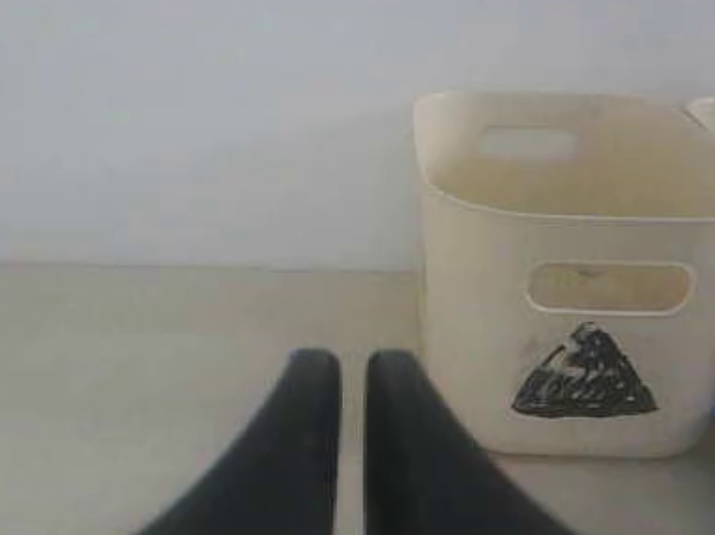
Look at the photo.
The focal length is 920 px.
farther from viewpoint the triangle bin near <584, 272> vs the spot at pixel <356, 187>: The spot at pixel <356, 187>.
point-to-point distance the triangle bin near <584, 272>–the spot at pixel <6, 283>: 0.415 metres.
the spot at pixel <343, 4> camera distance: 0.576 metres.
